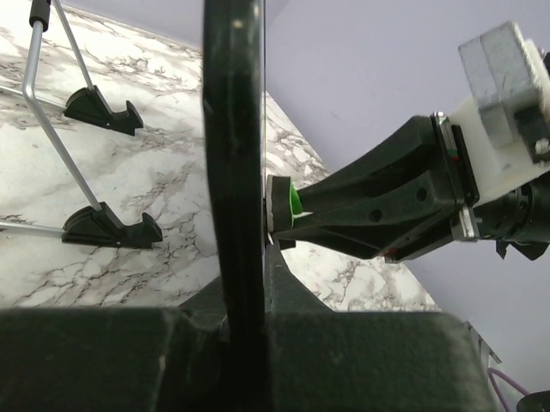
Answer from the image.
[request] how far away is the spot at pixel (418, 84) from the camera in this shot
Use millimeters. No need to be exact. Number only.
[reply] 621
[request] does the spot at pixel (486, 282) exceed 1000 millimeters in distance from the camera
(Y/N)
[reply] N.
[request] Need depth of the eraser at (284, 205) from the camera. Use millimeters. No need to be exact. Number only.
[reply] 216
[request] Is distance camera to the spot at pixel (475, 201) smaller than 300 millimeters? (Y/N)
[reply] Y.
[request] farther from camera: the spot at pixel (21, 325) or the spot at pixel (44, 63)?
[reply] spot at pixel (44, 63)
